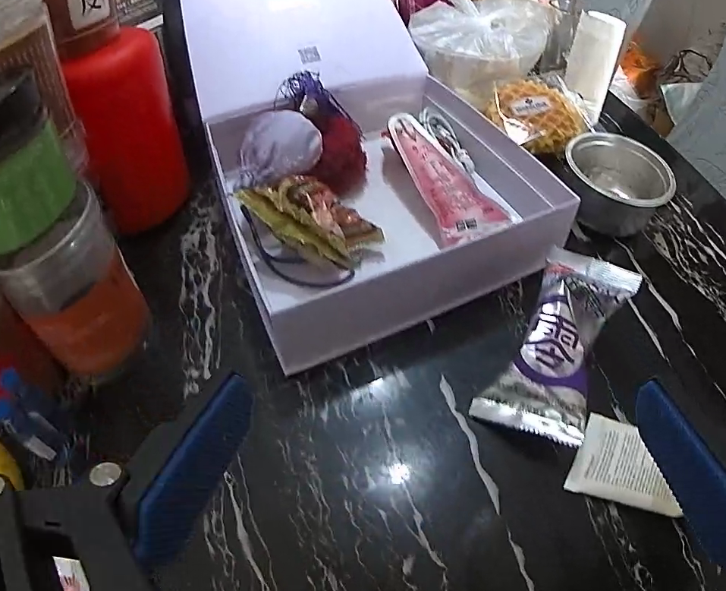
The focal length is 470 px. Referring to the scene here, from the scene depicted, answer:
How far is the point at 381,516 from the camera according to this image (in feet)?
0.746

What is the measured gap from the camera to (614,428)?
0.240 meters

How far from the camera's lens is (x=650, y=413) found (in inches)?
3.65

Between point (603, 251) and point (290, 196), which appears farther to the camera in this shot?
point (603, 251)

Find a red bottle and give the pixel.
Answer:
[127,120]

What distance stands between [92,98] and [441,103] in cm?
31.3

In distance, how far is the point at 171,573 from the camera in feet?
0.674

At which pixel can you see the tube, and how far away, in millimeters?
[616,462], 223 millimeters

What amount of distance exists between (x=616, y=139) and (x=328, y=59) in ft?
0.916

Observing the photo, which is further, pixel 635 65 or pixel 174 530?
pixel 635 65

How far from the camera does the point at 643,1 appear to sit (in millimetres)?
536

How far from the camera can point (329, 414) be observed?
26.7cm

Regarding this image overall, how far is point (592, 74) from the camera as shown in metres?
0.422

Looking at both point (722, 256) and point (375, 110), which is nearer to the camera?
point (722, 256)

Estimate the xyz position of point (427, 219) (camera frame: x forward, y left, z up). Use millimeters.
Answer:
(364, -51, 60)

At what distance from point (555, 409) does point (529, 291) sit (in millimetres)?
110

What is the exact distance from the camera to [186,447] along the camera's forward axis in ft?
0.285

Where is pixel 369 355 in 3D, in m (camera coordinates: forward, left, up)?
(0.292, -0.003, -0.037)

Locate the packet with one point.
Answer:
[555,340]

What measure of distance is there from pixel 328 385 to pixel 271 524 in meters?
0.092
